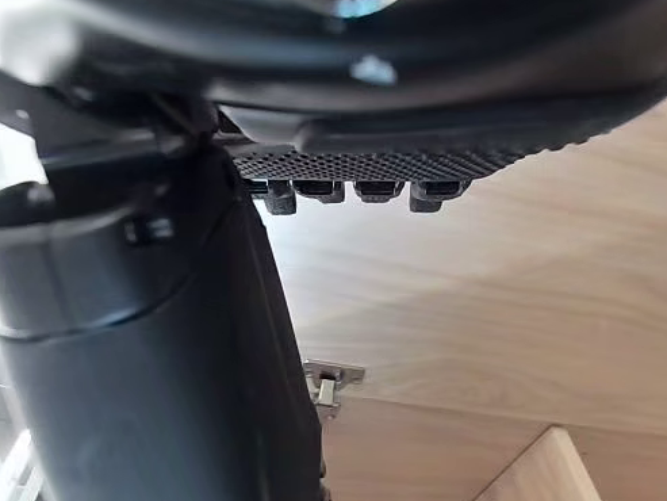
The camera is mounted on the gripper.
Q: If I drew a straight line from the wooden panel at (525, 287) to pixel (194, 67), how long would it be? A rough figure will do. Reply in plain English.
A: It's about 31 cm.
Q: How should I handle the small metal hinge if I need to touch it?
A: Touch it gently and keep fingertips clear of its moving parts so they don't get pinched.
Q: What's the camera depth reading for the wooden panel at (525, 287)? A rough figure will do. Reply in plain English.
A: It's about 31 cm away.
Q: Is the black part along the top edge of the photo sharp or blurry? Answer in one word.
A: Blurry
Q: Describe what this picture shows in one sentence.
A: Black gripper-like parts with a textured pad and small tabs fill the top and left of the view, in front of light wood surfaces with a small metal hinge.
Q: depth of pixel (639, 379)
A rough figure will do. Reply in plain English.
A: Estimated at 36 cm.
Q: I'd like to know the distance between pixel (510, 433) and pixel (265, 333). A rough figure will do. Reply in plain English.
A: That's roughly 41 cm.
